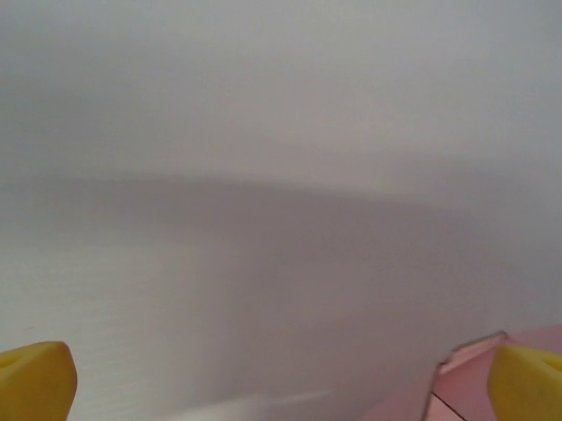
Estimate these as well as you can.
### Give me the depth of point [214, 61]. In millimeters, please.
about 241 millimeters

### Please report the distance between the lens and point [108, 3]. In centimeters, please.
about 21.5 centimeters

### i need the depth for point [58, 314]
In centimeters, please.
about 17.8 centimeters

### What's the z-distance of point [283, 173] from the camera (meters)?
about 0.251 meters

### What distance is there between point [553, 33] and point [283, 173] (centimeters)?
about 42.9 centimeters

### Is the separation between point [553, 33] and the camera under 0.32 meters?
no

